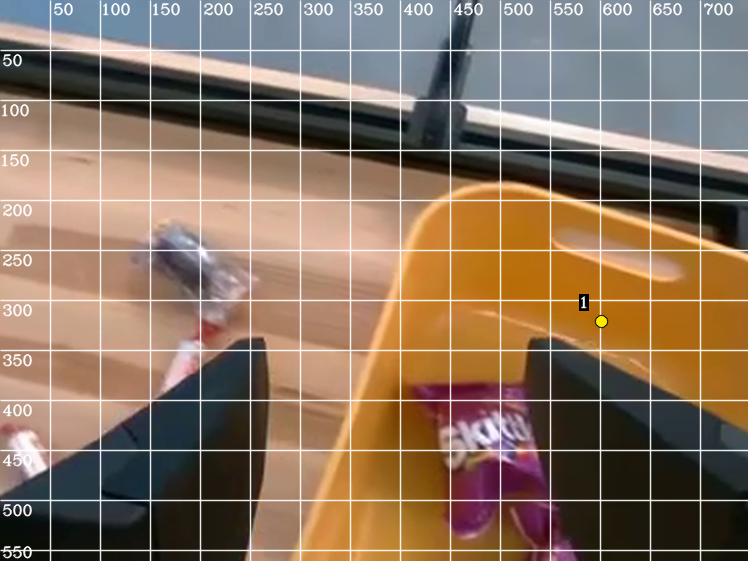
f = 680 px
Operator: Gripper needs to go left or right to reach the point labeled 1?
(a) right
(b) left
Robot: (a) right
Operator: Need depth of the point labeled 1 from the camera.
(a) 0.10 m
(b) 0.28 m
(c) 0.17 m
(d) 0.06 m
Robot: (b) 0.28 m
